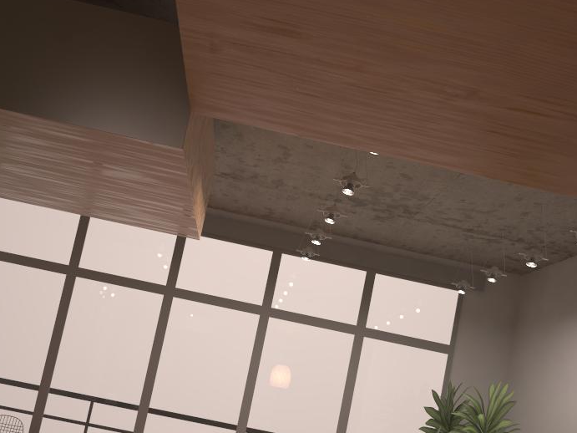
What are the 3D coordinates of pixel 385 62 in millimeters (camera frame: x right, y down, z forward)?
(329, -518, 2588)

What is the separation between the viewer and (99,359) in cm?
740

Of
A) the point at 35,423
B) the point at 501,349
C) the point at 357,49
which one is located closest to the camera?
the point at 357,49

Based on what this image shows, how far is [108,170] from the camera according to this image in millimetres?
4044

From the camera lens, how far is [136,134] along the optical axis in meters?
3.39

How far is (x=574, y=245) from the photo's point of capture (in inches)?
254

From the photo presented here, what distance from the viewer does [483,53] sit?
7.88 ft

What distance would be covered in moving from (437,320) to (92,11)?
5.36 metres

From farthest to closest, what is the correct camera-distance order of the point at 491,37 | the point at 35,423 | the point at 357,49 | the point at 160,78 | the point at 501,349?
the point at 501,349 > the point at 35,423 > the point at 160,78 > the point at 357,49 > the point at 491,37

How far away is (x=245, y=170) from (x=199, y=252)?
1.76 meters

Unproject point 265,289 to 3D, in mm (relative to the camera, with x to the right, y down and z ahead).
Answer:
(-246, 768, 7704)

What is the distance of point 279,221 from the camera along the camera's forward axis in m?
7.80

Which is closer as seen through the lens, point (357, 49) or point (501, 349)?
point (357, 49)

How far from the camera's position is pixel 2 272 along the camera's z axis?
296 inches

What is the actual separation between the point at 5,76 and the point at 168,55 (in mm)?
734

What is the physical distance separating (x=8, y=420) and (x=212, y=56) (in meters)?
5.69

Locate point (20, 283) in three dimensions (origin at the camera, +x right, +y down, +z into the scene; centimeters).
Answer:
(-275, 69, 751)

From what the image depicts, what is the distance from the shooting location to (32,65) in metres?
3.42

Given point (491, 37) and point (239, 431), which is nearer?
point (491, 37)

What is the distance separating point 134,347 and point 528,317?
4.06 metres

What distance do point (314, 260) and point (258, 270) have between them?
604mm

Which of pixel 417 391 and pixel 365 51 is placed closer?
pixel 365 51

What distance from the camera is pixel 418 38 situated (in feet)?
7.83
